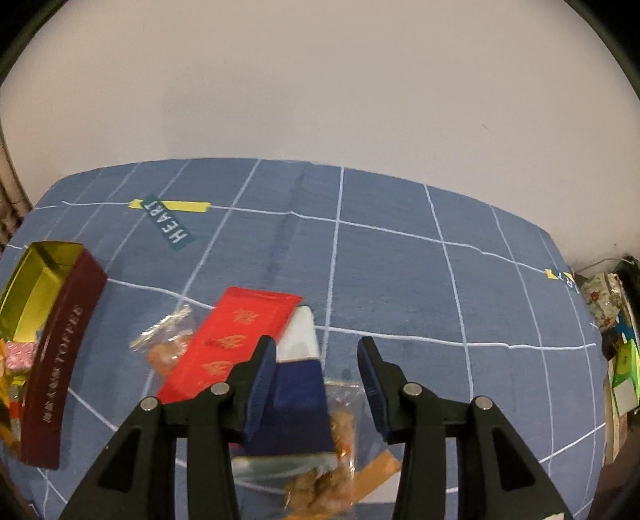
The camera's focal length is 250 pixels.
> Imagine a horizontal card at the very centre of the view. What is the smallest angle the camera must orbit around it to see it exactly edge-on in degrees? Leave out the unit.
50
